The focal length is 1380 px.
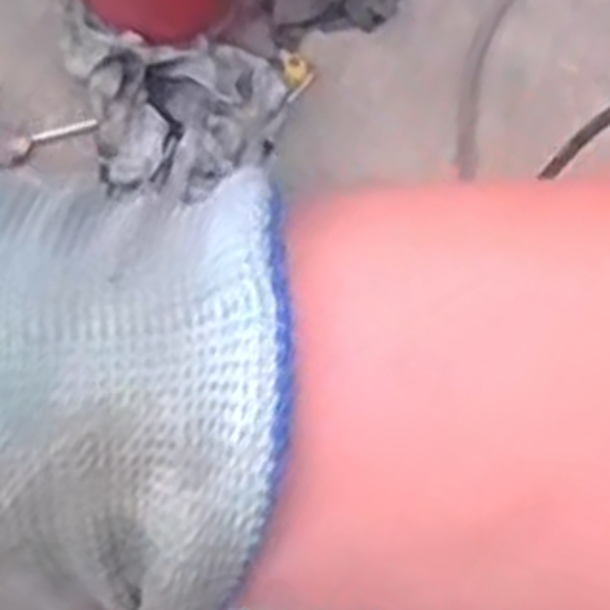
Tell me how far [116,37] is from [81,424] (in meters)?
0.904

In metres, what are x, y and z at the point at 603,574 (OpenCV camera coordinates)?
(0.044, 0.039, 0.202)

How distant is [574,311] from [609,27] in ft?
3.161

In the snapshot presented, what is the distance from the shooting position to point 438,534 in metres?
0.196

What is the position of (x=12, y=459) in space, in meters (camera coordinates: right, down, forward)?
(-0.037, 0.019, 0.177)

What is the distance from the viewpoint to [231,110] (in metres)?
0.972

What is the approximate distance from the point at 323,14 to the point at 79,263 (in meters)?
0.956

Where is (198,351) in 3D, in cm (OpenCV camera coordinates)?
(-1.4, 0.6, 17.9)

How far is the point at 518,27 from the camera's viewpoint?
1.087m

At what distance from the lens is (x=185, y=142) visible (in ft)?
3.078

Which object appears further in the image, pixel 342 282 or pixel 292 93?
pixel 292 93

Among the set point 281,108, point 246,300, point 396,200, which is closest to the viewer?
point 246,300

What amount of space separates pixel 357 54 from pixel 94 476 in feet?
3.065

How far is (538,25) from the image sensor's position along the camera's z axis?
1090 mm

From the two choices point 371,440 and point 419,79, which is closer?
point 371,440

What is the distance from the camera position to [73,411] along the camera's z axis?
7.00 inches

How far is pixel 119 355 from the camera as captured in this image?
179mm

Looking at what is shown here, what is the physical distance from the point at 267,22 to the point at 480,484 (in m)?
0.948

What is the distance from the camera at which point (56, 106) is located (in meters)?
1.044

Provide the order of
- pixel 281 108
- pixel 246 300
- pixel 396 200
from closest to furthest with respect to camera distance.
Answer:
pixel 246 300
pixel 396 200
pixel 281 108

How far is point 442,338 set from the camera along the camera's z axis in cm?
18.7

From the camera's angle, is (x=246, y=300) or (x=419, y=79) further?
(x=419, y=79)
